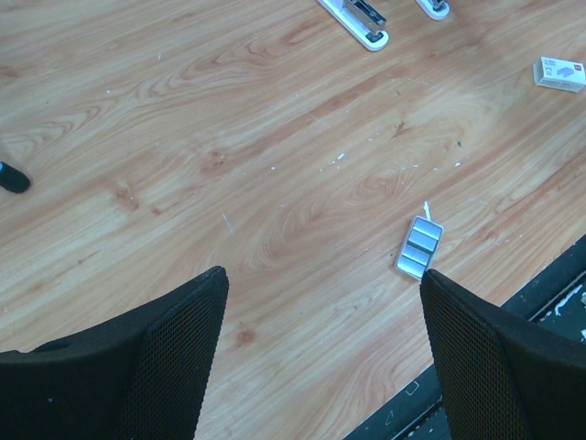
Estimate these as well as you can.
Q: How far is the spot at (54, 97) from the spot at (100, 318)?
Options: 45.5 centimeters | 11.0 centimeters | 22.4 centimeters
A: 22.4 centimeters
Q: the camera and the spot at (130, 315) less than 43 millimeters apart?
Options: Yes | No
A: No
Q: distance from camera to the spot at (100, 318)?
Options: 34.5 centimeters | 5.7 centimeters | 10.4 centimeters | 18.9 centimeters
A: 34.5 centimeters
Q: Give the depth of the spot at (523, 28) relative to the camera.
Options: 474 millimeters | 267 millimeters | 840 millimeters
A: 474 millimeters
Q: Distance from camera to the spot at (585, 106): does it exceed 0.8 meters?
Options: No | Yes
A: No
